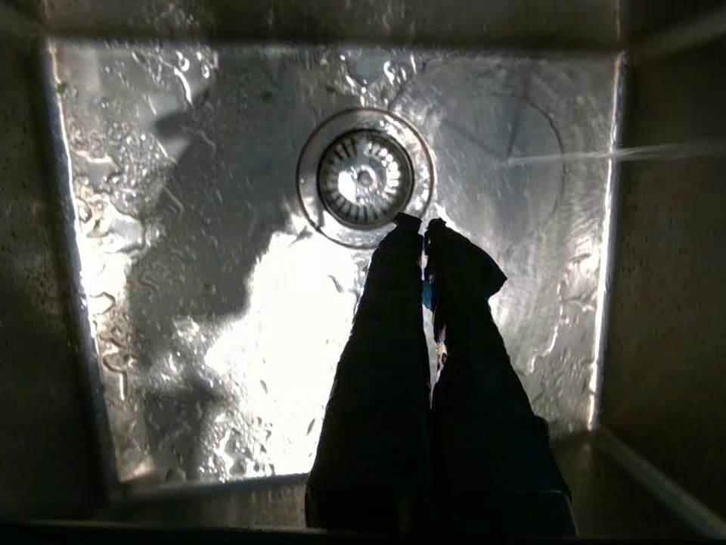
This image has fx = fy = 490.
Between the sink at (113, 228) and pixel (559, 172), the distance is 15.3 inches.
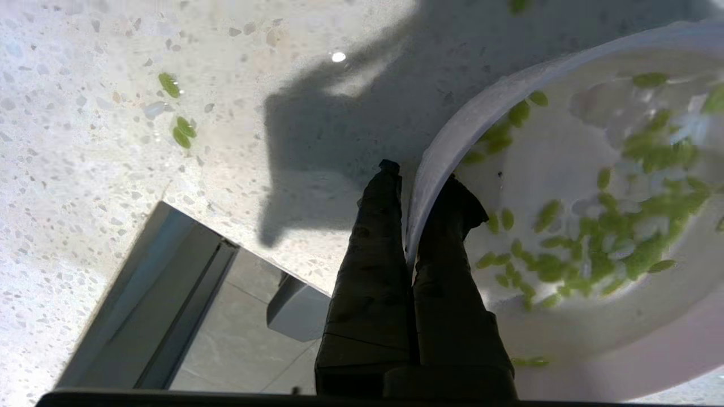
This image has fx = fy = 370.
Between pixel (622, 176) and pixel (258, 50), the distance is 5.3 inches.
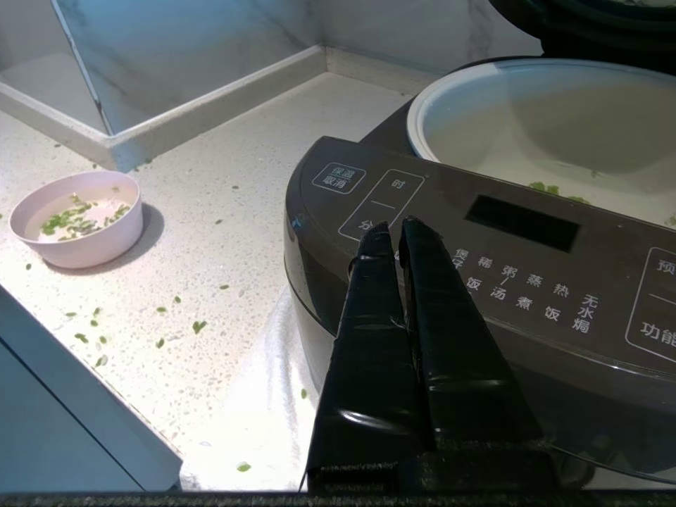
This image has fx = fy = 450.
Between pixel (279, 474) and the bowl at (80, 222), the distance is 13.0 inches.
